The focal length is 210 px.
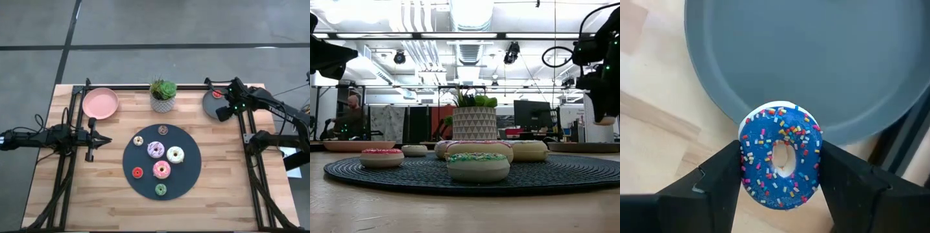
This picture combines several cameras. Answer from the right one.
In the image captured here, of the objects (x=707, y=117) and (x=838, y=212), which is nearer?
(x=838, y=212)

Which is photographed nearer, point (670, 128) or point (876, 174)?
point (876, 174)

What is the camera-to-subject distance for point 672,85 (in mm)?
181

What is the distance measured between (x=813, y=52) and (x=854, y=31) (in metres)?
0.04

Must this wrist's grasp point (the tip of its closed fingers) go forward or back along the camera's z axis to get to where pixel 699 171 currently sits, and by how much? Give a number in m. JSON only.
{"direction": "back", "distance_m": 0.040}

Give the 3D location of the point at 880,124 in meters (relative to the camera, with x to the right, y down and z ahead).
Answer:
(0.082, 0.006, 0.169)

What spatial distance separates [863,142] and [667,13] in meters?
0.20

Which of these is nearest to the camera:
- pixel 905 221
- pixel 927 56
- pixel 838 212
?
pixel 905 221

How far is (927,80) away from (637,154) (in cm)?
25.2

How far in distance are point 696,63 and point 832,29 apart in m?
0.11

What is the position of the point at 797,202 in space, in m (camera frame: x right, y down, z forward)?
(0.010, 0.038, 0.095)

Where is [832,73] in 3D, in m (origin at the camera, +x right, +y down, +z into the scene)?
(0.048, -0.036, 0.179)

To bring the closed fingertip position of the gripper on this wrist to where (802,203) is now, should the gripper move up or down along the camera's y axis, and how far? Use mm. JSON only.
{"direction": "down", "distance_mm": 21}

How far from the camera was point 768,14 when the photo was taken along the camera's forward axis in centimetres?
17.3

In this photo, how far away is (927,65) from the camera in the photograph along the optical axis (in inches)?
6.53

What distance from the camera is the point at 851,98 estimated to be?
18.1cm

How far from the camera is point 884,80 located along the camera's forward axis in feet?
0.59

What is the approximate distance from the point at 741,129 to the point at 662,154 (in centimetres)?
12.9

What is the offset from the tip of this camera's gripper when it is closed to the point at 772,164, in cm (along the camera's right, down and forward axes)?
(-0.5, 0.4, -1.3)

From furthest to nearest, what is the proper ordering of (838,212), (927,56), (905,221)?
(927,56) → (838,212) → (905,221)

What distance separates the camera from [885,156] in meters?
0.17

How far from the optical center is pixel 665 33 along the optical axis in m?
0.18

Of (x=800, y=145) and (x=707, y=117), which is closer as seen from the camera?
(x=800, y=145)

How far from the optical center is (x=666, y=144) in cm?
18.7

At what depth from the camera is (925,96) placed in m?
0.17

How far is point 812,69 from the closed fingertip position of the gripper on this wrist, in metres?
0.09

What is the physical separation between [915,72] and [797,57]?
3.65 inches
